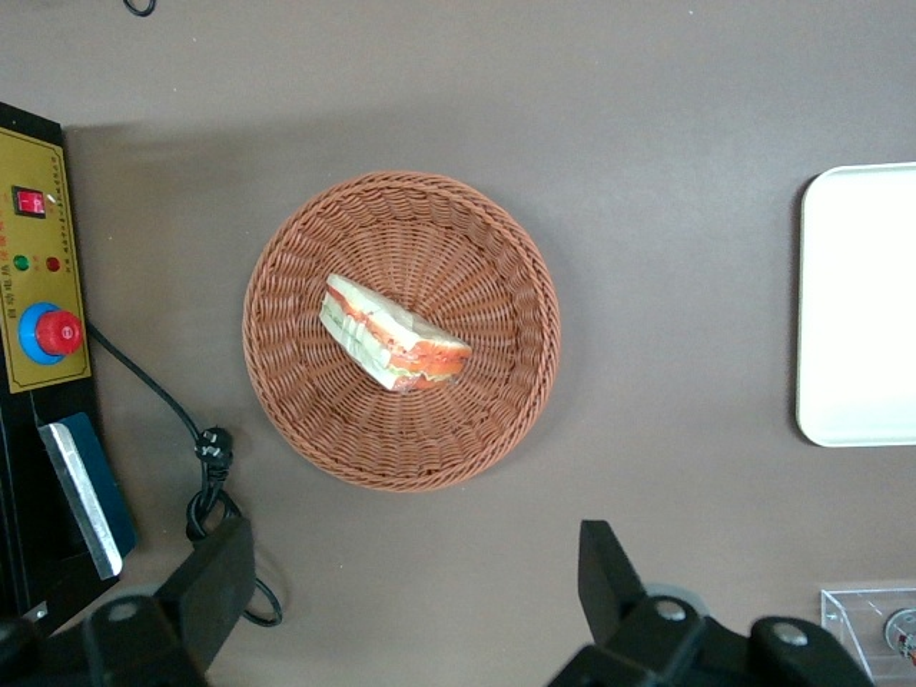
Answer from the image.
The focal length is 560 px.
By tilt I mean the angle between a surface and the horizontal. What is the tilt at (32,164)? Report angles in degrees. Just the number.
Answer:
87
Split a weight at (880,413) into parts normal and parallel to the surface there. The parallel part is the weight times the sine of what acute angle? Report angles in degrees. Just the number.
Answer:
0
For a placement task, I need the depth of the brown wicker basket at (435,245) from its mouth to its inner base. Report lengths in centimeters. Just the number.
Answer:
4.4
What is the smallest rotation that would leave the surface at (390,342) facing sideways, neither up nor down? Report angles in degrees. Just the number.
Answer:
50
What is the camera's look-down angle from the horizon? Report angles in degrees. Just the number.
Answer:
82
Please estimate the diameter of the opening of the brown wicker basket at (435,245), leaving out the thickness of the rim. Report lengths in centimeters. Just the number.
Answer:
27.4
